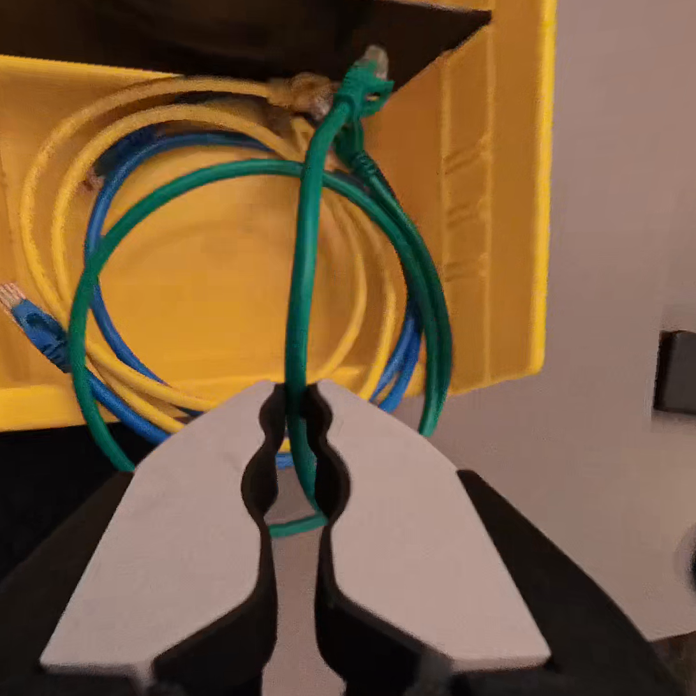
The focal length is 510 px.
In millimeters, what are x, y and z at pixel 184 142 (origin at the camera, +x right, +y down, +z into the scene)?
(-76, -90, 241)

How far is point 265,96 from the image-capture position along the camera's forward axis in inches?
9.98

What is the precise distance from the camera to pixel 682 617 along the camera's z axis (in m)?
0.448

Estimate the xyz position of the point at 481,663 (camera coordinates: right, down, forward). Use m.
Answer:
(0.017, 0.040, 0.061)

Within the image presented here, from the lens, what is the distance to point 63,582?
6.7 centimetres

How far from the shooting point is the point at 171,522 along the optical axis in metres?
0.079

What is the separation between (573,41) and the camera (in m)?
0.342

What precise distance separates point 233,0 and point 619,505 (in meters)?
0.373

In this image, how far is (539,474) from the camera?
0.342 metres

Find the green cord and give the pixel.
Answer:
(304, 266)

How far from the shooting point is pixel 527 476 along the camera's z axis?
338 millimetres

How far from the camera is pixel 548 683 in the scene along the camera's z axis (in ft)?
0.195
